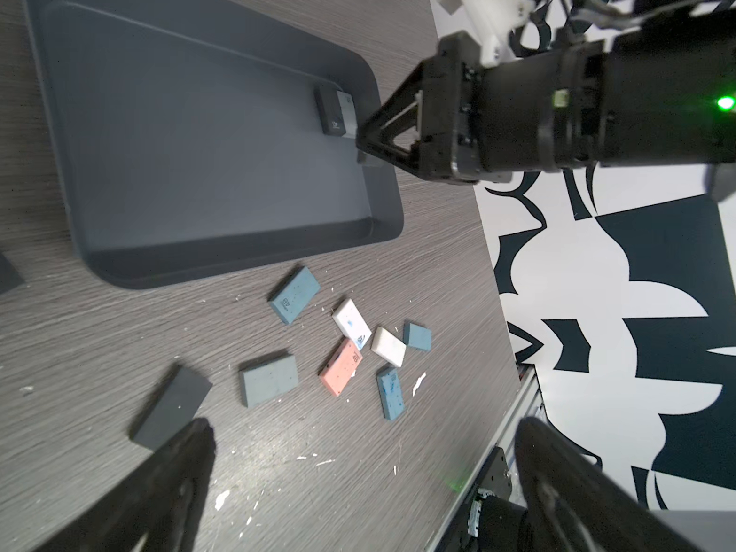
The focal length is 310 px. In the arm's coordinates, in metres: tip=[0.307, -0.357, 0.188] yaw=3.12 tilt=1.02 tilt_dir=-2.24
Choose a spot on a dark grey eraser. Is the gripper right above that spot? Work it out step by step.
Dark grey eraser: at (176, 406)
Going straight down, the gripper lands at: (185, 394)
Error right in the picture ≈ -0.005 m
Error up in the picture ≈ -0.006 m
Picture right, in the arm's axes = (cos(yaw), sin(yaw)) = (cos(3.12), sin(3.12)) = (-1.000, 0.022)
Picture up, in the arm's axes = (-sin(yaw), cos(yaw)) = (-0.022, -1.000)
Move = error right · picture right + error up · picture up = -0.005 · (-1.000, 0.022) + (-0.006) · (-0.022, -1.000) = (0.005, 0.006) m
New position = tip + move = (0.307, -0.357) + (0.005, 0.006) = (0.312, -0.351) m
Distance to move = √(0.005² + 0.006²) = 0.008 m
Lined up (within 0.02 m)? 0.008 < 0.02, so yes
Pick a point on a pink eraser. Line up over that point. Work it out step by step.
Pink eraser: at (346, 359)
Going straight down, the gripper lands at: (185, 394)
Error right in the picture ≈ 0.140 m
Error up in the picture ≈ 0.021 m
Picture right, in the arm's axes = (cos(yaw), sin(yaw)) = (cos(3.12), sin(3.12)) = (-1.000, 0.022)
Picture up, in the arm's axes = (-sin(yaw), cos(yaw)) = (-0.022, -1.000)
Move = error right · picture right + error up · picture up = 0.140 · (-1.000, 0.022) + 0.021 · (-0.022, -1.000) = (-0.140, -0.018) m
New position = tip + move = (0.307, -0.357) + (-0.140, -0.018) = (0.167, -0.375) m
Distance to move = √((-0.140)² + (-0.018)²) = 0.141 m
Lined up before moving (within 0.02 m)? 0.141 ≥ 0.02, so no
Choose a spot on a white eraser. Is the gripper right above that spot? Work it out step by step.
White eraser: at (346, 315)
Going straight down, the gripper lands at: (185, 394)
Error right in the picture ≈ 0.139 m
Error up in the picture ≈ 0.059 m
Picture right, in the arm's axes = (cos(yaw), sin(yaw)) = (cos(3.12), sin(3.12)) = (-1.000, 0.022)
Picture up, in the arm's axes = (-sin(yaw), cos(yaw)) = (-0.022, -1.000)
Move = error right · picture right + error up · picture up = 0.139 · (-1.000, 0.022) + 0.059 · (-0.022, -1.000) = (-0.140, -0.056) m
New position = tip + move = (0.307, -0.357) + (-0.140, -0.056) = (0.167, -0.413) m
Distance to move = √((-0.140)² + (-0.056)²) = 0.151 m
Lined up (within 0.02 m)? 0.151 ≥ 0.02, so no
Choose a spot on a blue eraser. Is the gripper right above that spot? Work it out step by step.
Blue eraser: at (289, 302)
Going straight down, the gripper lands at: (185, 394)
Error right in the picture ≈ 0.072 m
Error up in the picture ≈ 0.065 m
Picture right, in the arm's axes = (cos(yaw), sin(yaw)) = (cos(3.12), sin(3.12)) = (-1.000, 0.022)
Picture up, in the arm's axes = (-sin(yaw), cos(yaw)) = (-0.022, -1.000)
Move = error right · picture right + error up · picture up = 0.072 · (-1.000, 0.022) + 0.065 · (-0.022, -1.000) = (-0.073, -0.063) m
New position = tip + move = (0.307, -0.357) + (-0.073, -0.063) = (0.234, -0.420) m
Distance to move = √((-0.073)² + (-0.063)²) = 0.096 m
Lined up (within 0.02 m)? 0.096 ≥ 0.02, so no
